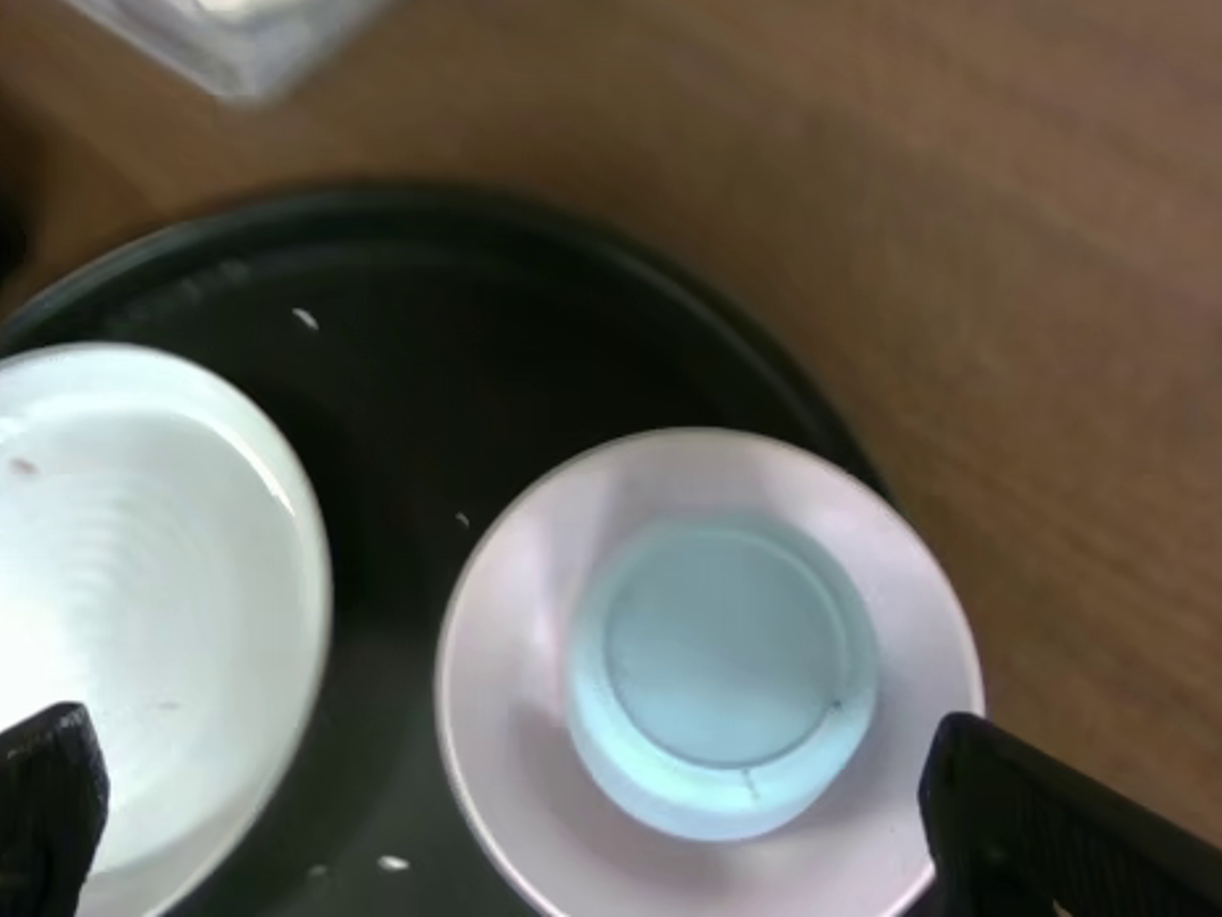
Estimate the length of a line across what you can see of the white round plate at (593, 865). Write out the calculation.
Physical size ≈ 12.2 cm
Edge pixels: (438, 673), (978, 673)
Apparent size = 978 - 438 = 540 px
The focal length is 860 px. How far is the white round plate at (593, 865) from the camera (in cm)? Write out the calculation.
Depth = focal length × physical size / apparent size = 860 × 12.2 / 540 = 19.4 cm
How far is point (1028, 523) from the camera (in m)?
0.25
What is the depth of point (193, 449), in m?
0.29
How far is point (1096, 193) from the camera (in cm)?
28.2
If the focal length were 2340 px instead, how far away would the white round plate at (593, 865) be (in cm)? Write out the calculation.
Depth = focal length × physical size / apparent size = 2340 × 12.2 / 540 = 52.9 cm
